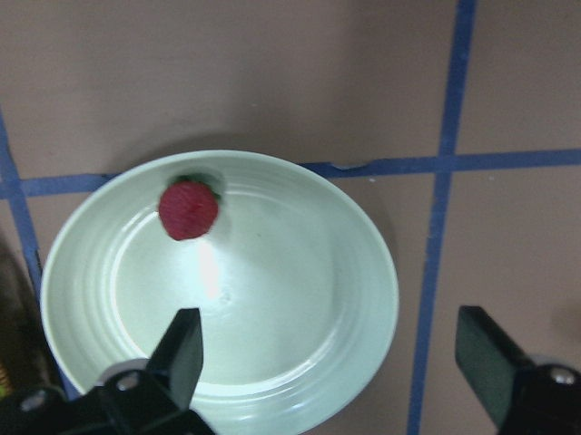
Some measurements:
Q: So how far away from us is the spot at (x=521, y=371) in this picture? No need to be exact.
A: ~11 cm.
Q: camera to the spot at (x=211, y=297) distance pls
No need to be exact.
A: ~25 cm.
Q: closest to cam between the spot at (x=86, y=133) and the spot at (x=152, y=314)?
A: The spot at (x=86, y=133).
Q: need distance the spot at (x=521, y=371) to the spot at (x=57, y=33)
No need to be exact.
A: ~23 cm.
